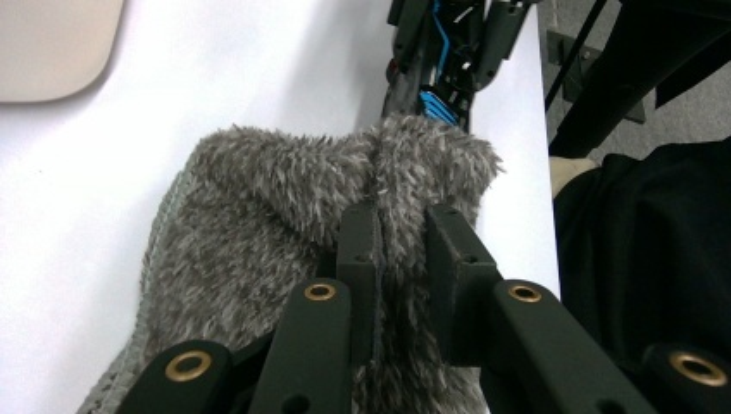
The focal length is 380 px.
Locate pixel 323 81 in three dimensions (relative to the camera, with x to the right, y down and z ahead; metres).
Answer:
(-0.025, -0.073, 0.218)

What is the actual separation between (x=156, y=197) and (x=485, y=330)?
0.518 feet

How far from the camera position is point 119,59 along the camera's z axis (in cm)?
19.8

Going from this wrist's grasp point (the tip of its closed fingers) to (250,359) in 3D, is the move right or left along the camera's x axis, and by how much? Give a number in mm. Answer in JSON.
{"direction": "left", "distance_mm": 29}

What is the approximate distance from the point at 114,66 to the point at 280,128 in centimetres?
9.3

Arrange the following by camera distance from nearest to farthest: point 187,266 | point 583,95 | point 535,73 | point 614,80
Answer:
1. point 187,266
2. point 535,73
3. point 614,80
4. point 583,95

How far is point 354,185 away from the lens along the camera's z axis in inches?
4.27

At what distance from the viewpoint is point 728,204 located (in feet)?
0.93

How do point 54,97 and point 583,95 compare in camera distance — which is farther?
point 583,95

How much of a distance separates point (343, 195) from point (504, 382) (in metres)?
0.06

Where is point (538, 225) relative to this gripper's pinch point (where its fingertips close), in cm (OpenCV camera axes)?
(8.5, 0.2, 9.0)

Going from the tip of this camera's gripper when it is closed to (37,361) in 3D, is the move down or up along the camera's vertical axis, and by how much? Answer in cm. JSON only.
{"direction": "down", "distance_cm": 5.0}

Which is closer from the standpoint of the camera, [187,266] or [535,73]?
[187,266]

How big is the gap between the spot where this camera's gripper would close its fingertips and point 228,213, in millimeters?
61

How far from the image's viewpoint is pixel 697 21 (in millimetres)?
328

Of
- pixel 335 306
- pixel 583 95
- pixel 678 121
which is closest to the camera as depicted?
pixel 335 306

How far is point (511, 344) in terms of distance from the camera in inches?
2.38

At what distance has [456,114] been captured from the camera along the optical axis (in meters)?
0.16

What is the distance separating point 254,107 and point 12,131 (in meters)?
0.11

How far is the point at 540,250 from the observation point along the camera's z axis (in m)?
0.20

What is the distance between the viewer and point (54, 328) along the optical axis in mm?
143

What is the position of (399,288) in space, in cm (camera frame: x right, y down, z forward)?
(0.8, 2.0, 9.3)

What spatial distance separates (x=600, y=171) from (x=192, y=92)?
365 millimetres

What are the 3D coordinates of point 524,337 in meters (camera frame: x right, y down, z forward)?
(0.025, 0.020, 0.058)

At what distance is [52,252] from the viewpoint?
0.505 feet

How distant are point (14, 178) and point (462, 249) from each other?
19.5 centimetres
